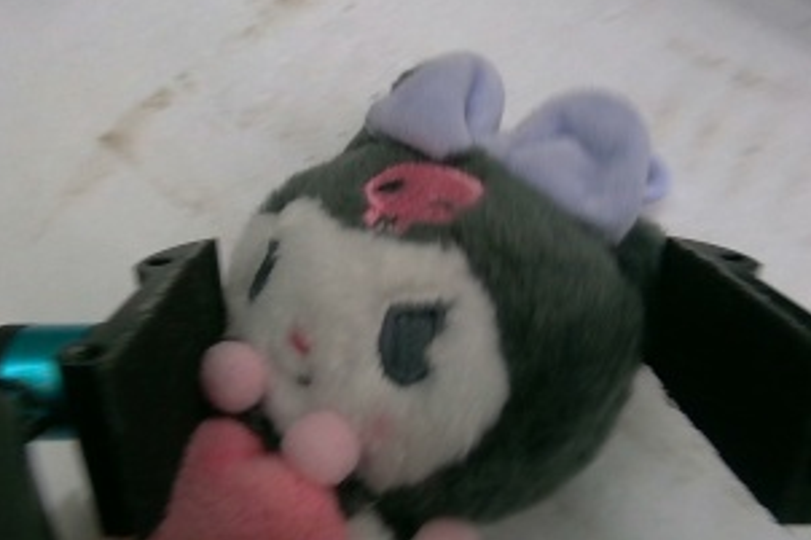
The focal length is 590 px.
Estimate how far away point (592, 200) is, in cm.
8.6
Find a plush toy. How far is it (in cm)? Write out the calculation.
Pixel: (414, 307)
Edge pixels: (229, 309), (606, 432)
Apparent size = √((606 − 229)² + (432 − 309)²) = 397 px
Actual size ≈ 5.8 cm
Depth = focal length × actual size ÷ apparent size = 590 × 5.8 ÷ 397 = 8.6 cm
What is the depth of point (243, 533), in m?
0.083
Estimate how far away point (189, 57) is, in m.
0.169
